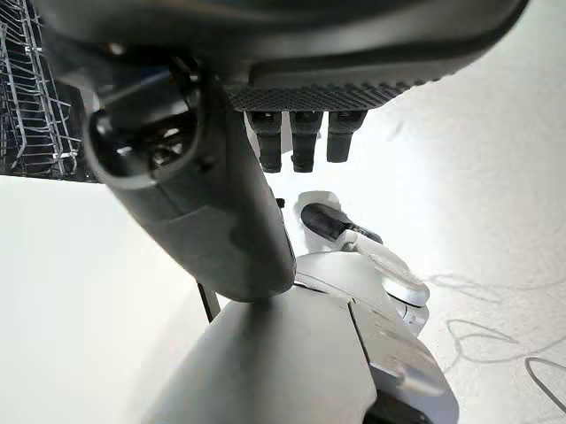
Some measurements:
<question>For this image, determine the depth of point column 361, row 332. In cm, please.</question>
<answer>11.9</answer>
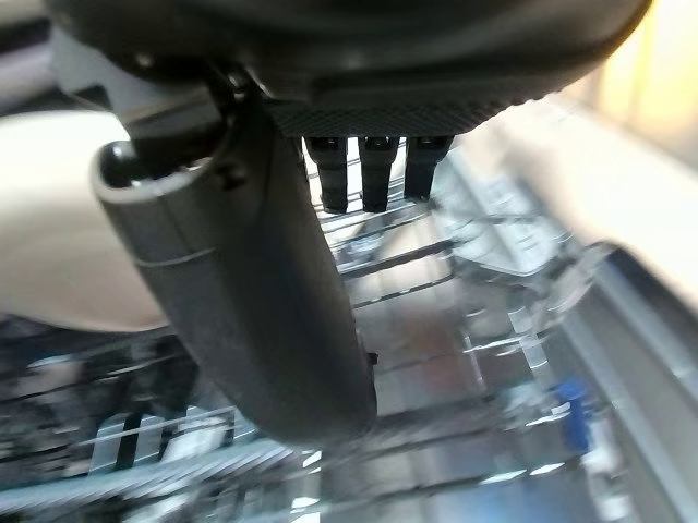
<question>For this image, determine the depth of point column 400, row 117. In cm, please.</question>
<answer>6.6</answer>
